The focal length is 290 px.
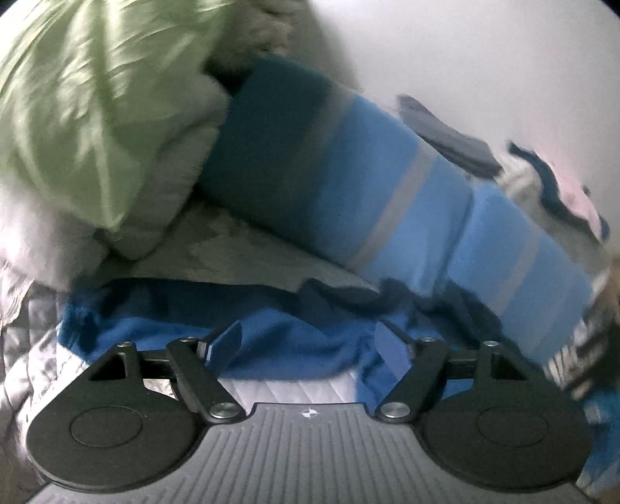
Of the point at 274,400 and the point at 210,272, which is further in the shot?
the point at 210,272

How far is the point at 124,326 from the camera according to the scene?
274mm

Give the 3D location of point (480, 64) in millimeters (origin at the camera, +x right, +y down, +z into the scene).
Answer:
(516, -589, 604)

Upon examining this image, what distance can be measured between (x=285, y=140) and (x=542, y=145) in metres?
0.852

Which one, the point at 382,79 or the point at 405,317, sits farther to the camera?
the point at 382,79

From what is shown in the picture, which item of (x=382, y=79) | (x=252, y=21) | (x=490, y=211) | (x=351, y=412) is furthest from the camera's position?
(x=382, y=79)

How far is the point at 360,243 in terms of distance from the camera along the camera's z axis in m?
0.580

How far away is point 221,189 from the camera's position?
524mm

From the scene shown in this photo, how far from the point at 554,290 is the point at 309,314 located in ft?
2.263

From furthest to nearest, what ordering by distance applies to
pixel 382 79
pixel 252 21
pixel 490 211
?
pixel 382 79, pixel 490 211, pixel 252 21

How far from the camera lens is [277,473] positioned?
42 millimetres

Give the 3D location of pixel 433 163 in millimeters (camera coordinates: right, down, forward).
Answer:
(260, -200, 541)

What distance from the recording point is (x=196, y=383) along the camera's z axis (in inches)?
2.78

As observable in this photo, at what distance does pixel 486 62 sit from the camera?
59.2 centimetres

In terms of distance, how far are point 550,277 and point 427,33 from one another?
0.776 m

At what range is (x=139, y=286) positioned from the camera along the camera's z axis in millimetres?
322

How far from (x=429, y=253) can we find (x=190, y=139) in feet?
1.691

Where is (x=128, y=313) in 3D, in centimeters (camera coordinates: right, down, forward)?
(-21.7, 6.4, 29.2)

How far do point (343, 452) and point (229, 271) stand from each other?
1.483 feet

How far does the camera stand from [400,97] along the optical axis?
70.5 cm

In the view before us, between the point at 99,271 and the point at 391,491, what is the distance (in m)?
0.456

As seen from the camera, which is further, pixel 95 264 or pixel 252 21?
pixel 252 21

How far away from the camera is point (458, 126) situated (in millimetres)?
734
